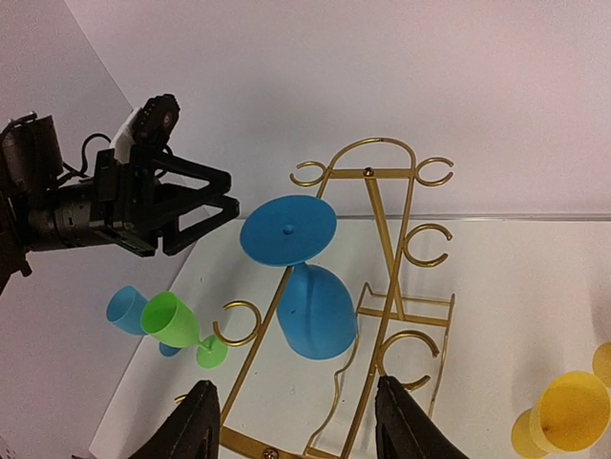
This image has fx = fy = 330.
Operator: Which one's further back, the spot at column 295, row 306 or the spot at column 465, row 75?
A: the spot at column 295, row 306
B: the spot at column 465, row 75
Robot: B
